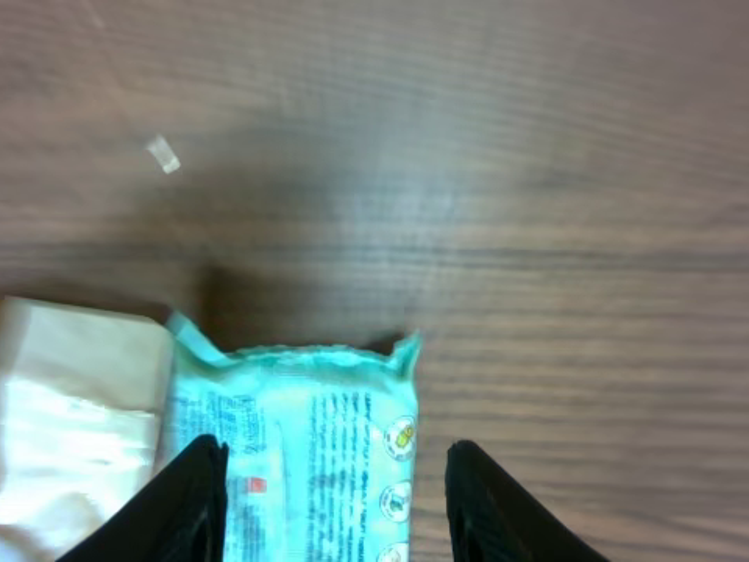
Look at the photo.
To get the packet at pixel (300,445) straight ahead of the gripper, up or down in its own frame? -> down
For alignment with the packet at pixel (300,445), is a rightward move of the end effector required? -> no
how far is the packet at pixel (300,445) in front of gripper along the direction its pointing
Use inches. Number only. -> 1.7
